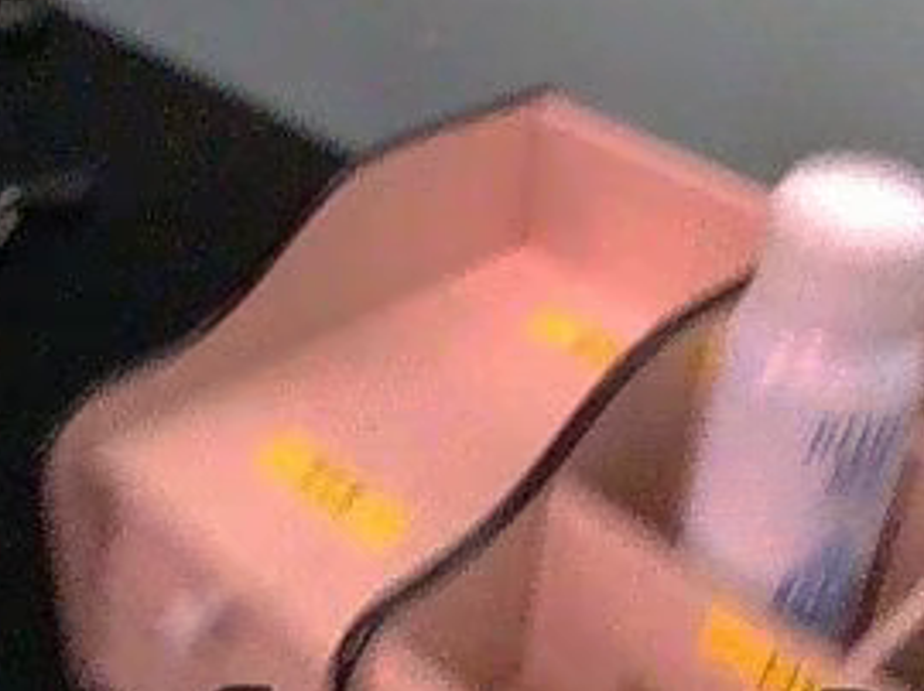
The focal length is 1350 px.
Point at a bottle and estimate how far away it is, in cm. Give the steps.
Pixel: (819, 388)
Opposite edges: (758, 595), (885, 162)
Size in the image = √((885 - 758)² + (595 - 162)²) = 451 px
Physical size ≈ 9.9 cm
Distance from the camera = focal length · physical size / size in the image = 1350 · 9.9 / 451 = 29.6 cm
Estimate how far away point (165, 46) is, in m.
0.803
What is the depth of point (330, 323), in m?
0.407
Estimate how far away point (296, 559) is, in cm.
32.5
